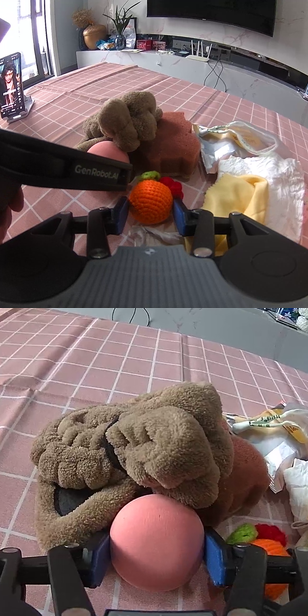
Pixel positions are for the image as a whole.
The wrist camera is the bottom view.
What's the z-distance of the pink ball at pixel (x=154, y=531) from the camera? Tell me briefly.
4.9 inches from the camera.
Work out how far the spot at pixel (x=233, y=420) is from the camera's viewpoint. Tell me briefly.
Somewhere near 11.5 inches.
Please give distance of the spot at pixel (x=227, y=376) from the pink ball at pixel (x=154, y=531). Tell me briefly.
About 12.8 inches, straight-line.
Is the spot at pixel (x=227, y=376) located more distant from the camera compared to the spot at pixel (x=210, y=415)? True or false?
True
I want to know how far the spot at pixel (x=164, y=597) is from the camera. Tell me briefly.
It's roughly 6.4 inches from the lens.
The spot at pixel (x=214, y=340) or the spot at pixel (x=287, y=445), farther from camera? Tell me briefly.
The more distant is the spot at pixel (x=214, y=340).
